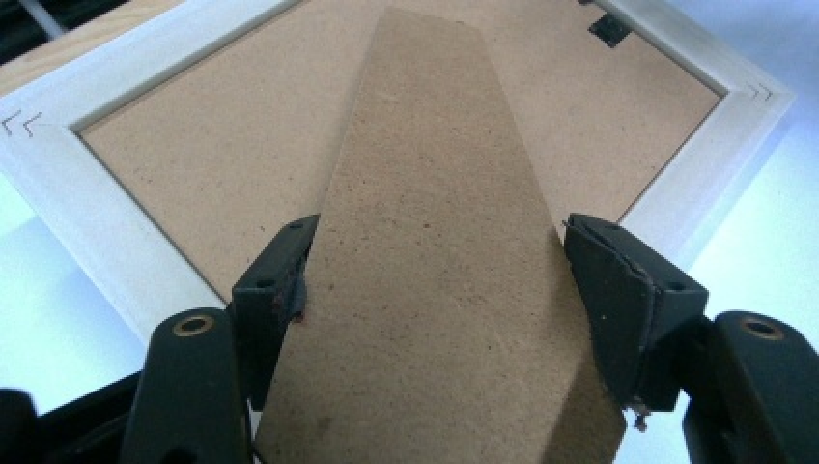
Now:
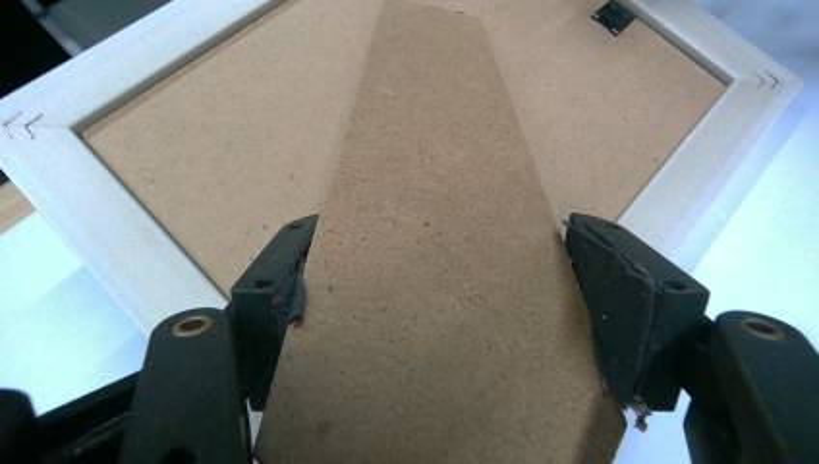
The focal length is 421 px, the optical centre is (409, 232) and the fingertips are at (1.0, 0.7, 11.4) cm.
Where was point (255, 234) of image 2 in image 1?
[252, 235]
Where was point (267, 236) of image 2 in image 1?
[265, 237]
